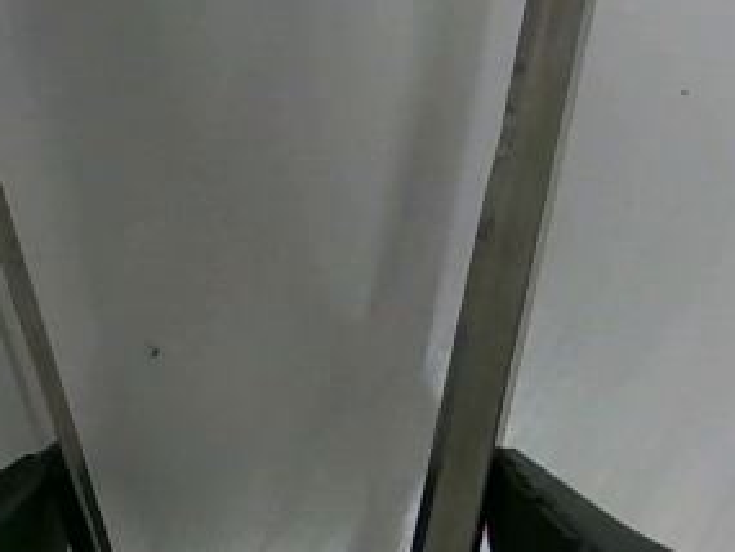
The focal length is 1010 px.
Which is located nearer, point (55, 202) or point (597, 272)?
point (55, 202)

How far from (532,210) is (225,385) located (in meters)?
0.054

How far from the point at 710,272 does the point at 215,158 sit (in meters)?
0.083

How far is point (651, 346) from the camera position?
16.9 centimetres

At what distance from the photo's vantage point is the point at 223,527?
153 mm

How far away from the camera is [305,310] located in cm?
15.2

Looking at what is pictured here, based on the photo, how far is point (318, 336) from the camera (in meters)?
0.153

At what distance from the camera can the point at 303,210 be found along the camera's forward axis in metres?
0.150

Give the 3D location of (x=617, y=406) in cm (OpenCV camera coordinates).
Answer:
(4.0, 2.1, 16.8)

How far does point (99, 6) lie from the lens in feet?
0.453

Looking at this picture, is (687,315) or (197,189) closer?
(197,189)

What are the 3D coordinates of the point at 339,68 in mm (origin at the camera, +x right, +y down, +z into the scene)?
(-4, -30, 148)

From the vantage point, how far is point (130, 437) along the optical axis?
5.78 inches

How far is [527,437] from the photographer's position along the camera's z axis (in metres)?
0.165

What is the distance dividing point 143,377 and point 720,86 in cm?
10.0

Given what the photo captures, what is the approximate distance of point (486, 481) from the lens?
0.524 ft

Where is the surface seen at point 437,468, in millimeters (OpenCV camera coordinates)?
(11, 31, 161)

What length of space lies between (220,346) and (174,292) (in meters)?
0.011

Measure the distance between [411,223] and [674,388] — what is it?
5.4 centimetres

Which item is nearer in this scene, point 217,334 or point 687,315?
point 217,334
